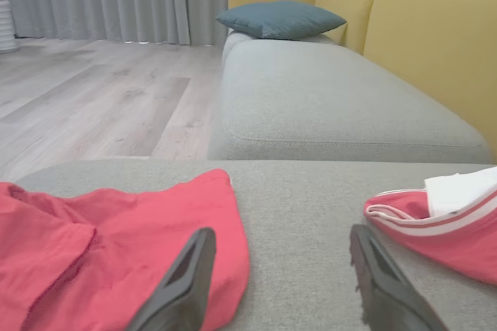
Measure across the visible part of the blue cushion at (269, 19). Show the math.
Physical size ≈ 64.0 cm
Opposite edges: (217, 17), (345, 22)
Size in the image = sqrt((345 - 217)^2 + (22 - 17)^2) = 128 px
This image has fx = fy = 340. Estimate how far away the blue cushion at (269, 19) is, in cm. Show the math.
Distance from the camera = focal length * physical size / size in the image = 340 * 64.0 / 128 = 170.0 cm
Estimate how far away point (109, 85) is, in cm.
198.7
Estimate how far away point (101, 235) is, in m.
0.243
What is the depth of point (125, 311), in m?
0.196
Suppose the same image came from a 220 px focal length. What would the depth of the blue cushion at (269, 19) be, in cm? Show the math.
Distance from the camera = focal length * physical size / size in the image = 220 * 64.0 / 128 = 110.0 cm
